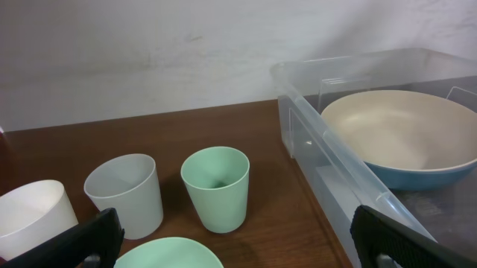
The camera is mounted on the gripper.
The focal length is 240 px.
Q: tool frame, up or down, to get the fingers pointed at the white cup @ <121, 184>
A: down
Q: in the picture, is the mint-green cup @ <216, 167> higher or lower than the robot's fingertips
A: higher
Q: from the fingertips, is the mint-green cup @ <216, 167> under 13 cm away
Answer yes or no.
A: no
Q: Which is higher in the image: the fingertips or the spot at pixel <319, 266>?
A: the fingertips
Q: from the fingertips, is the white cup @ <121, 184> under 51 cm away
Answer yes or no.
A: yes
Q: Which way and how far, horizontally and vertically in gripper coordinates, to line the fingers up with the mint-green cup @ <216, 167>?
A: left: 3.0 cm, down: 10.5 cm
